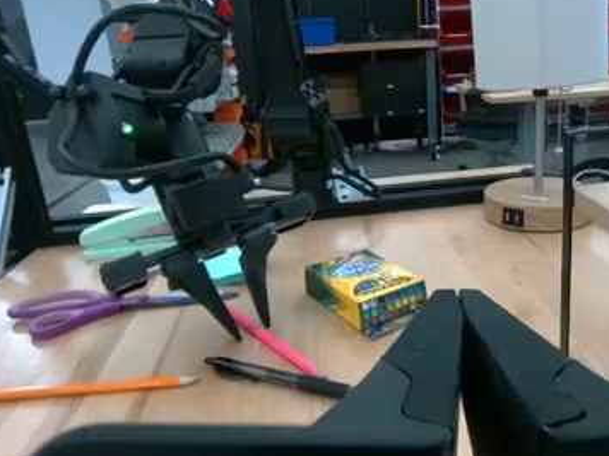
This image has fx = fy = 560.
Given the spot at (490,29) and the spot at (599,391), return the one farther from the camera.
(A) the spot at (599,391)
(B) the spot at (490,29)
B

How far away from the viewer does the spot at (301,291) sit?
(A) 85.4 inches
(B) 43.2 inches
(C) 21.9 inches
C

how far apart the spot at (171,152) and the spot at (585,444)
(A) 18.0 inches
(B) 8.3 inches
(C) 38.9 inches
A

